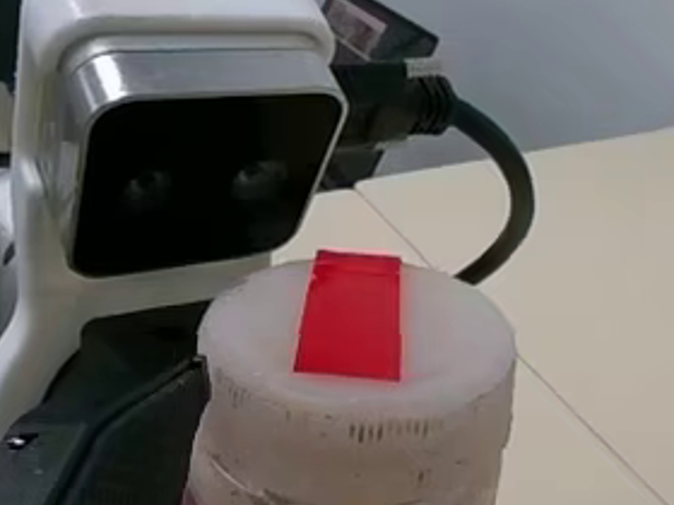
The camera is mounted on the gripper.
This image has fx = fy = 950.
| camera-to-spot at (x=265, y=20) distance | 14.4 cm |
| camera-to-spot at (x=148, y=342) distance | 17.2 cm |
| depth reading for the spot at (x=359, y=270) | 13.4 cm |
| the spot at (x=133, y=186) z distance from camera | 14.1 cm |
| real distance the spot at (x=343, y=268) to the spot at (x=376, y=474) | 3.5 cm |
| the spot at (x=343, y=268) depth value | 13.5 cm |
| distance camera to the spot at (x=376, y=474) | 10.8 cm |
